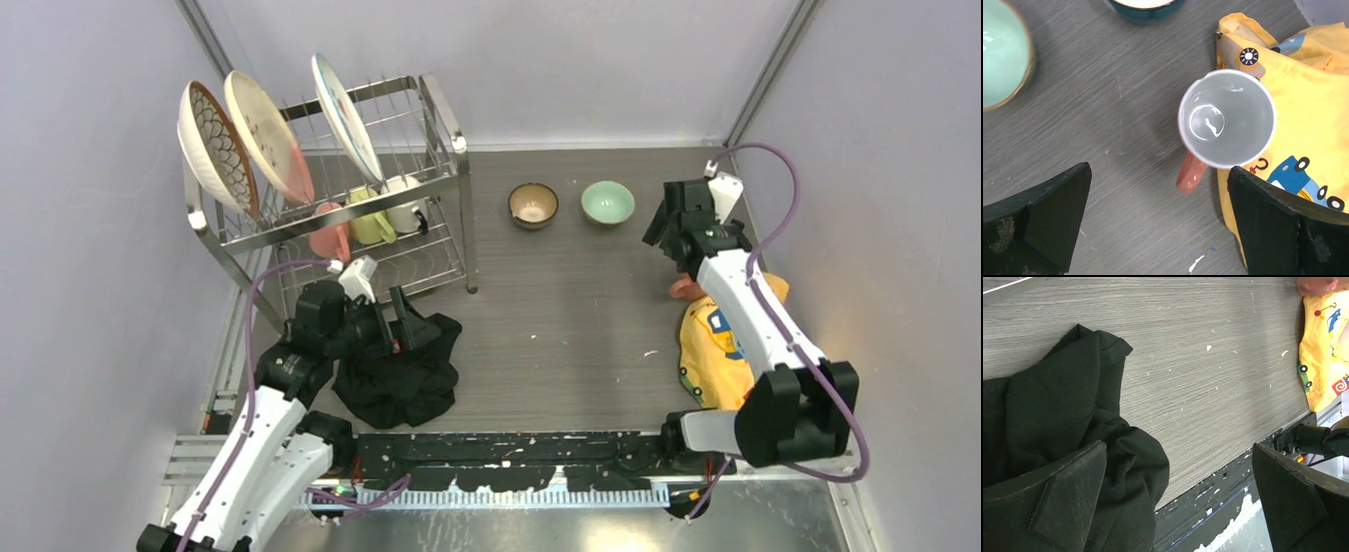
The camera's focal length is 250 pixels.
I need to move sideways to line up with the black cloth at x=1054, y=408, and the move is 94 millimetres to the left.
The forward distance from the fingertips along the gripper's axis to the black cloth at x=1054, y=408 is 42 millimetres.
